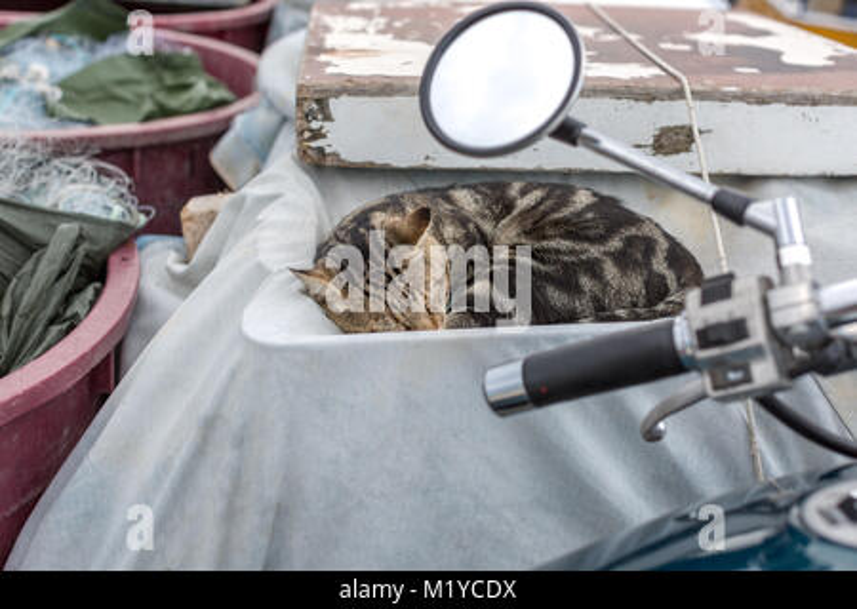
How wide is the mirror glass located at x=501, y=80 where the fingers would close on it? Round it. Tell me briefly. I'd put it at 11 centimetres.
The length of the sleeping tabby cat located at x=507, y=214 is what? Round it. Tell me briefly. Around 38 centimetres, longest side.
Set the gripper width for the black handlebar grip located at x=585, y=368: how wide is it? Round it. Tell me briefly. About 3 centimetres.
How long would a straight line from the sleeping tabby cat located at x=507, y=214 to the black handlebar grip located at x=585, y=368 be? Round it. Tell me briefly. Just about 59 centimetres.
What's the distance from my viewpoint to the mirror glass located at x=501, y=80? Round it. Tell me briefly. Roughly 97 centimetres from the viewpoint.
